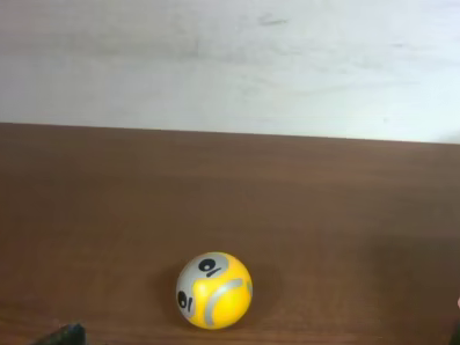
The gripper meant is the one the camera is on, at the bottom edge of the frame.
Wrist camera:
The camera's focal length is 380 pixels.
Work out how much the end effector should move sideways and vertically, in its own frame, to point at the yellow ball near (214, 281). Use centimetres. left: 4; down: 10
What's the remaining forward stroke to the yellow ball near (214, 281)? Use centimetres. 15
